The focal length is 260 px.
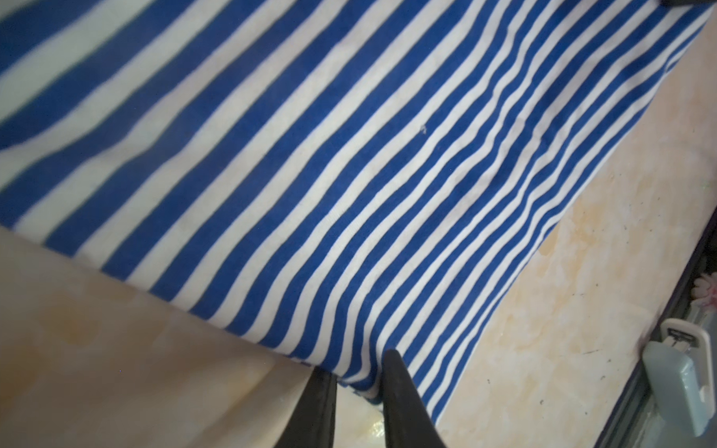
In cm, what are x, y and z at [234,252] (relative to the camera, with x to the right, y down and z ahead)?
(-3.3, 0.7, 7.1)

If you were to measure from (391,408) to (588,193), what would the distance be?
0.19 metres

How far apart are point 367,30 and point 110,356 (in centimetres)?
11.0

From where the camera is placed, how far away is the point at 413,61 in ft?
0.27

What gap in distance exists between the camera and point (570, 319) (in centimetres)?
18.6

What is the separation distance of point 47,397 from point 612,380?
360 millimetres

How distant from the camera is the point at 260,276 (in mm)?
76

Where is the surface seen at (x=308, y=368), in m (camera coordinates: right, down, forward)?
(-0.019, 0.051, 0.101)

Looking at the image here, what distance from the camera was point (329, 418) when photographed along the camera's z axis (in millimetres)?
73

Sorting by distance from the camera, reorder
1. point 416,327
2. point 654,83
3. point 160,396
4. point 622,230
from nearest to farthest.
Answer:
point 160,396 → point 416,327 → point 654,83 → point 622,230

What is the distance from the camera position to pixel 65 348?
69 millimetres

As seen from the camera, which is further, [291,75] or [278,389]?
[278,389]

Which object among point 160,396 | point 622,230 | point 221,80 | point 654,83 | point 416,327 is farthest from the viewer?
point 622,230

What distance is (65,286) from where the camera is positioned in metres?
0.07

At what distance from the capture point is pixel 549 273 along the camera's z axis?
0.543 feet

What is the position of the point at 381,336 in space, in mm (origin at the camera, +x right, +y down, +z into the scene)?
(9, 40, 100)

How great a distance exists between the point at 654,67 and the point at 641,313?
227 mm

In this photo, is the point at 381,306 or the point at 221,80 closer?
the point at 221,80

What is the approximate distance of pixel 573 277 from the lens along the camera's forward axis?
0.18 m

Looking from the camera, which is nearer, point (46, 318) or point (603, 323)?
point (46, 318)

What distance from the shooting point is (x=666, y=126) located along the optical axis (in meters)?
0.21

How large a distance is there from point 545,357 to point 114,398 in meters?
0.22

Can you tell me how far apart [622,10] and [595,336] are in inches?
8.20
